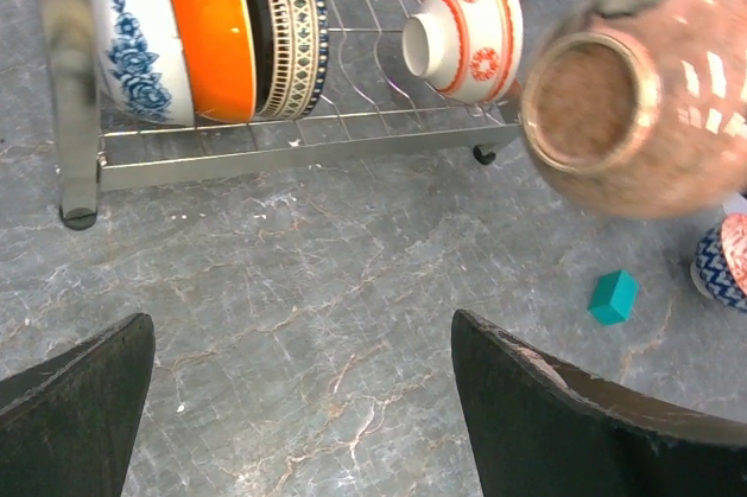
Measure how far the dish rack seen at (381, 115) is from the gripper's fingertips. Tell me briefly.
Looks like 14.4 in.
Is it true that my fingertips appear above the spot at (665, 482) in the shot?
Yes.
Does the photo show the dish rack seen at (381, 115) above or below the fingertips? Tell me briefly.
In the photo, the dish rack seen at (381, 115) is above the fingertips.
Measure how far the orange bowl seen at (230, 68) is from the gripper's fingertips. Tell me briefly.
Looks like 7.3 in.
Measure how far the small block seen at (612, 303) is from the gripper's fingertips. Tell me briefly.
Looks like 17.4 in.
